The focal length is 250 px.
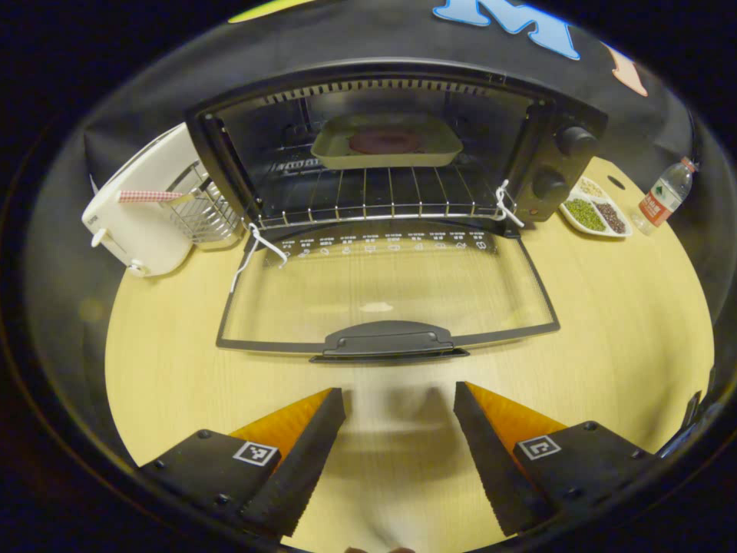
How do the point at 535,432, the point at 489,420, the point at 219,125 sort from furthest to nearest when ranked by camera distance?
the point at 219,125
the point at 489,420
the point at 535,432

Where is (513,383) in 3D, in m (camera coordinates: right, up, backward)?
(0.122, -0.105, -0.165)

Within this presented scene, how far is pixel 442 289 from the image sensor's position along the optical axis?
0.221m

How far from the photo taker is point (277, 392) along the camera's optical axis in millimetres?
183

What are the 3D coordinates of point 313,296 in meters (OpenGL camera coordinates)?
(-0.053, -0.021, -0.231)

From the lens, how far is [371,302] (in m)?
0.222

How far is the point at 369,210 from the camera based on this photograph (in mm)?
222

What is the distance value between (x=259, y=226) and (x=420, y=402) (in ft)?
0.756

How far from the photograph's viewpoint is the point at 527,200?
19.9 centimetres

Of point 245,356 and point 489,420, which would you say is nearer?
point 489,420

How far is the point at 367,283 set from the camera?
232 millimetres

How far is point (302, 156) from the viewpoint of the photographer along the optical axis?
11.28 inches

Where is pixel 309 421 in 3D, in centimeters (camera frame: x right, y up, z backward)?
(-3.2, -8.2, -10.2)

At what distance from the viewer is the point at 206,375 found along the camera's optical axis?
0.637 ft

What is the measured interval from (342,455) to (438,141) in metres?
0.365

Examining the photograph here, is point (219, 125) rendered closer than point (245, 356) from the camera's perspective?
Yes

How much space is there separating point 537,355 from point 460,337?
0.097 meters

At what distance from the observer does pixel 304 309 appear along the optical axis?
0.224 metres

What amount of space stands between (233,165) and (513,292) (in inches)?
11.68

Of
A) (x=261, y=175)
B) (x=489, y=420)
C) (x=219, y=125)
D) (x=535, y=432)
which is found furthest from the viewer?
(x=261, y=175)

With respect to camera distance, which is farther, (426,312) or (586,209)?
(586,209)

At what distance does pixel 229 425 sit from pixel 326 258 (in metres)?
0.221

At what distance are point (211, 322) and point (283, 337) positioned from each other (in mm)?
98
